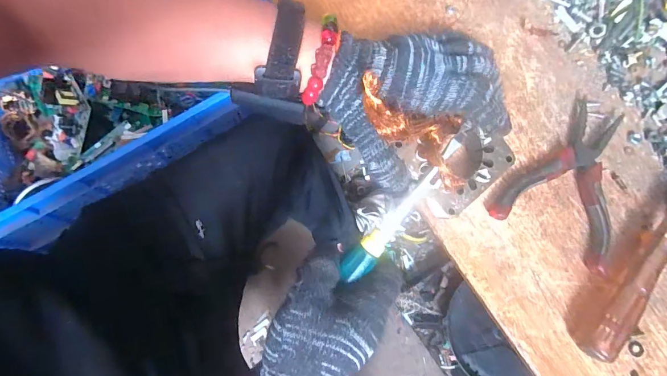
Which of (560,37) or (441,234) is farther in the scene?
(560,37)

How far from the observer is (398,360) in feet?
3.117

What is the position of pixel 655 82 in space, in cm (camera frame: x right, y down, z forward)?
(31.1, -10.2, 34.8)

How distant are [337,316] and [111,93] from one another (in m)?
0.770

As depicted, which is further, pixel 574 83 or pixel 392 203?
pixel 392 203

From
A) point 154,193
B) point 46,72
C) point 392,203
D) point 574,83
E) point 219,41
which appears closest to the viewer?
point 219,41

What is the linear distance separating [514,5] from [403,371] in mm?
881

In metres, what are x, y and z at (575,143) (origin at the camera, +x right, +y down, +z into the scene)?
(0.220, -0.040, 0.328)

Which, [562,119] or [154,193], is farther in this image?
[154,193]

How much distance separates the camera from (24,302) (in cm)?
21.2

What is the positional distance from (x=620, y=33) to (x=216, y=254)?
50.4 centimetres

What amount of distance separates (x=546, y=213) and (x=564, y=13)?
208 mm

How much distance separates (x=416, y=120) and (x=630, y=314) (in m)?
0.224

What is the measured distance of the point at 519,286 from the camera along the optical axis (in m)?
0.305

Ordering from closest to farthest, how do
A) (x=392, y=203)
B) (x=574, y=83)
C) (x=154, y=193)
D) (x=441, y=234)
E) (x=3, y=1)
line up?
1. (x=3, y=1)
2. (x=441, y=234)
3. (x=574, y=83)
4. (x=154, y=193)
5. (x=392, y=203)

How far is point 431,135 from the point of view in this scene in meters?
0.278

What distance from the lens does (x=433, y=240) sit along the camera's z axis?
1027 millimetres

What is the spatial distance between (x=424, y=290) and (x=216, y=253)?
70.4cm

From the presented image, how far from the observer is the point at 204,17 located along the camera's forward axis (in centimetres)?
24.7

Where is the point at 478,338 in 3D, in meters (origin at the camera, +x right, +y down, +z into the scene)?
(0.388, 0.402, 0.963)

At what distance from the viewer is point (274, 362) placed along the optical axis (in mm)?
250

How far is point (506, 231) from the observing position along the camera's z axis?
0.316 meters

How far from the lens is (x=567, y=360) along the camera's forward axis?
29.3 cm
